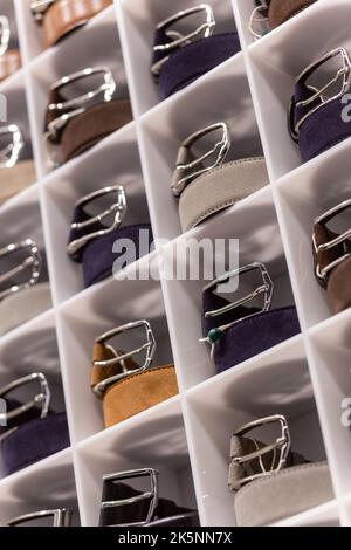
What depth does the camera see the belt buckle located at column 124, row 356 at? About 119.7 centimetres.
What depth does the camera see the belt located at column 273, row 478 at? About 108.6 centimetres.
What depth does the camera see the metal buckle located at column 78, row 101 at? About 129.3 centimetres.
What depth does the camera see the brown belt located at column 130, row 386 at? About 117.9 centimetres.
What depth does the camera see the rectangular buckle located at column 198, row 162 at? About 120.7 centimetres.
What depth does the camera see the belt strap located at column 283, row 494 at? About 108.3 centimetres.
